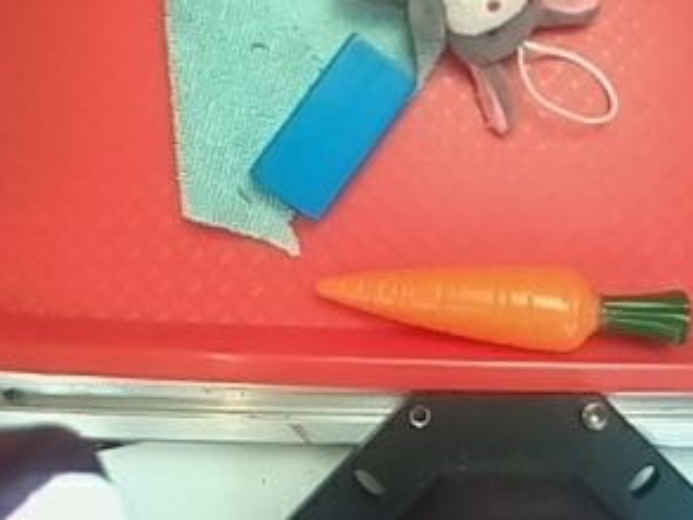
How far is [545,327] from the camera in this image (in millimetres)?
261

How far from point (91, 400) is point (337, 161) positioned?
0.125 meters

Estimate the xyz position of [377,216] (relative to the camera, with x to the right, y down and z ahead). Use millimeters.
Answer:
(11, -15, 283)

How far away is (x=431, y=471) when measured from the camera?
270mm

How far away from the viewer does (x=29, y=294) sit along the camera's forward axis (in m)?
0.294

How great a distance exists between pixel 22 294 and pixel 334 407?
120 mm

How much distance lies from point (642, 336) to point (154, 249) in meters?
0.177

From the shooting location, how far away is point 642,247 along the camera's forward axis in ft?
0.910

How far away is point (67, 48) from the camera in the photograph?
0.289 m

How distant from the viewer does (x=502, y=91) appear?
267 millimetres

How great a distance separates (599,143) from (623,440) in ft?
0.344

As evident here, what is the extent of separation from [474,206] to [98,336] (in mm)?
139

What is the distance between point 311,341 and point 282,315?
0.051 ft

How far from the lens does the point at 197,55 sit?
278 millimetres

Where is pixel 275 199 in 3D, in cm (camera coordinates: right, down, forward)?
(-2.5, -2.1, 28.0)

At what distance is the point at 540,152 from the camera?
278mm

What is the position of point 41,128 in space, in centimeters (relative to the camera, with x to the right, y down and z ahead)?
(-11.2, -4.7, 29.1)

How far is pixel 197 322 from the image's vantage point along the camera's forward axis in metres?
0.289
